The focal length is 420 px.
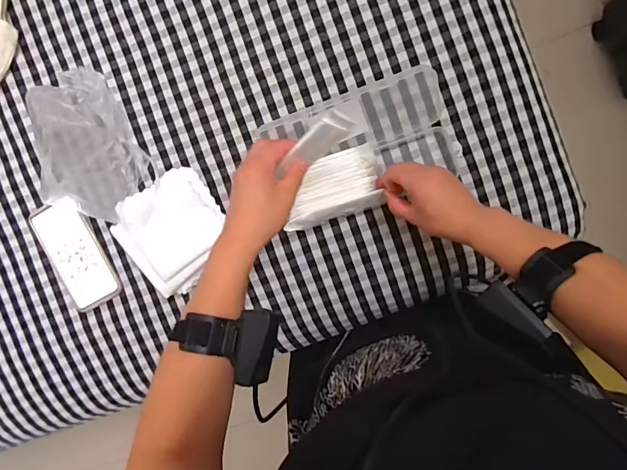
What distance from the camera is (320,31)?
0.558m

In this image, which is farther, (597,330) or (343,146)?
(343,146)

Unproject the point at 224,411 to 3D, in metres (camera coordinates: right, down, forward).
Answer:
(-0.087, 0.171, 0.409)

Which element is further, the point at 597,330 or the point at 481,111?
the point at 481,111

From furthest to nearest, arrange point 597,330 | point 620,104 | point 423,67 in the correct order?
point 620,104, point 423,67, point 597,330

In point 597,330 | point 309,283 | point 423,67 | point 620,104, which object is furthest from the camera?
point 620,104

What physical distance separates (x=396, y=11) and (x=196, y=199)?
1.180ft

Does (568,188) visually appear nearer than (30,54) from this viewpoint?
Yes

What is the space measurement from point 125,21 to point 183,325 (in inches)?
18.36

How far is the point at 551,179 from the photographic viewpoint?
22.18 inches

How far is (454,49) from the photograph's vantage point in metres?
0.544

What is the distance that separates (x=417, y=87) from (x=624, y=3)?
912mm

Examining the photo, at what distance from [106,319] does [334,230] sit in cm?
37.7

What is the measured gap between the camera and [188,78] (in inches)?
23.43

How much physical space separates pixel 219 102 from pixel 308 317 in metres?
0.333

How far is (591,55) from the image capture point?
1.245 meters

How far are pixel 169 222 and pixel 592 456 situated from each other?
501mm

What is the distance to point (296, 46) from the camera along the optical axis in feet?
1.847

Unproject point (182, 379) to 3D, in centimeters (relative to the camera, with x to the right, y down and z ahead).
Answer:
(-12.2, 13.4, 39.1)

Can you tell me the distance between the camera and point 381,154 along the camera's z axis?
56.9 cm

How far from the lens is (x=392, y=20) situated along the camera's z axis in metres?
0.547

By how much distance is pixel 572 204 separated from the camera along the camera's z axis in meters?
0.576

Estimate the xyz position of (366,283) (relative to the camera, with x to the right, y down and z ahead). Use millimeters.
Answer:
(74, 68, 592)
